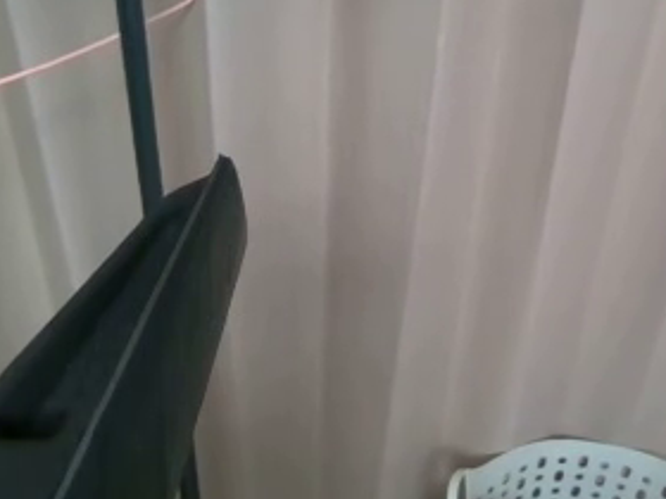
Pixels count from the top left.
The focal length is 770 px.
Less than 2000mm between the lens and the point at x=524, y=81?
yes
Estimate, in the real 3D scene, the distance from the point at x=281, y=188 to the point at x=405, y=431. In mm, please.
approx 433mm
Give me the depth of the point at x=281, y=188. In mm, please.
Estimated at 984mm.
Please compute the straight-line distance between the point at x=514, y=350 and the point at x=524, y=81. In mm, please.
I'd say 398mm.
Let me know the depth of the point at x=379, y=215. In mm, please.
Maybe 967mm.
What's the length of the vector from the point at x=434, y=329 to the point at x=265, y=65? In mm, please.
About 421mm.
